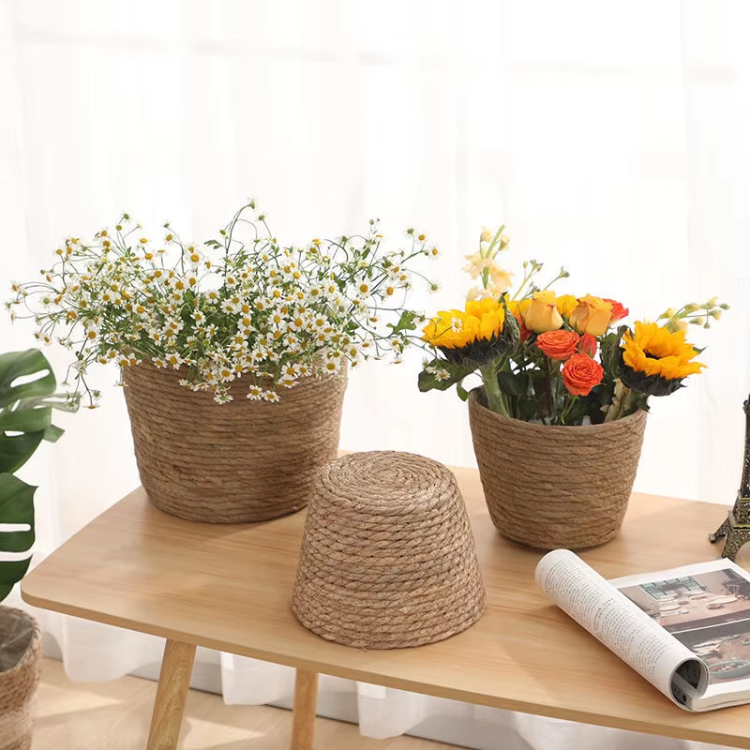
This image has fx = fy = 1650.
[request] For this image, determine the depth of the surface at <368, 498>. In m, please. Round it. Reply in plain English.
[reply] Depth: 1.4 m.
[request] Which is at less depth: the basket rim at <555, 428> or the surface at <402, 419>? Reply in plain English.
[reply] Going with the basket rim at <555, 428>.
[request] what depth is the magazine page at <622, 626> at
In m, please. Round it. Reply in plain English.
[reply] I'd estimate 1.3 m.
[request] i need the depth for the flower bouquet at <226, 351>
In m, please. Round it. Reply in plain English.
[reply] I'd estimate 1.5 m.
